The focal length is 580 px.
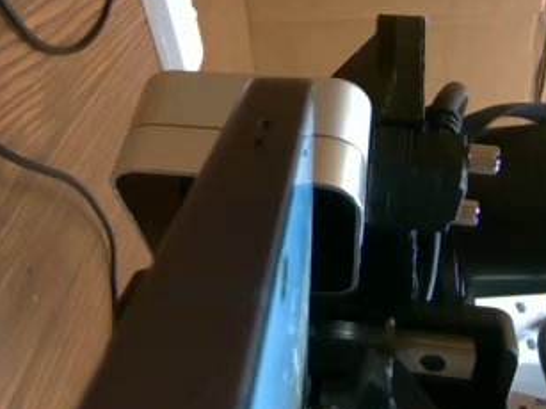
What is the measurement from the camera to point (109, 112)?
0.442 metres

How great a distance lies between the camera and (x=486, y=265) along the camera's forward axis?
0.196 metres

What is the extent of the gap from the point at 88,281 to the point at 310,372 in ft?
1.046

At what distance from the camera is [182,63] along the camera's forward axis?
1.774ft

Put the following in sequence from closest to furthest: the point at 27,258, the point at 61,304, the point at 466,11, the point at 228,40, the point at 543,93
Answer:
the point at 27,258 < the point at 61,304 < the point at 228,40 < the point at 466,11 < the point at 543,93

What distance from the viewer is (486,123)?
20.3cm

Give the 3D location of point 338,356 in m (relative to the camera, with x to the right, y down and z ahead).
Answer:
(0.015, 0.034, 0.129)

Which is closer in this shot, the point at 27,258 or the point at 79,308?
the point at 27,258

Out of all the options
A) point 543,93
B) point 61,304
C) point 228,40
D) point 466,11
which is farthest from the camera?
point 543,93

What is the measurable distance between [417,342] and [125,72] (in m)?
0.384

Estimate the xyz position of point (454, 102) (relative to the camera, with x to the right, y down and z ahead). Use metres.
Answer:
(0.042, -0.023, 0.131)

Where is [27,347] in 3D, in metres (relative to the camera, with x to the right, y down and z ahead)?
(-0.144, 0.084, 0.344)

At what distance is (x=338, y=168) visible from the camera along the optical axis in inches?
3.79

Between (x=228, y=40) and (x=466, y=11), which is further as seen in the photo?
(x=466, y=11)

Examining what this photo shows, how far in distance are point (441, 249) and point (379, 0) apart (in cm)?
71.7

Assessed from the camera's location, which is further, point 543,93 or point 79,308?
point 543,93

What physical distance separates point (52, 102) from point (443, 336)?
11.97 inches

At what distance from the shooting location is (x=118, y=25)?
1.486ft

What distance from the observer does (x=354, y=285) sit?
122 millimetres

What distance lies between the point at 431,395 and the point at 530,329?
0.538ft

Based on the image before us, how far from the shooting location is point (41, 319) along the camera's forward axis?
1.174 feet

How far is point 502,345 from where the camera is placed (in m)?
0.139

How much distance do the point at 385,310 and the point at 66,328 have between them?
0.973ft
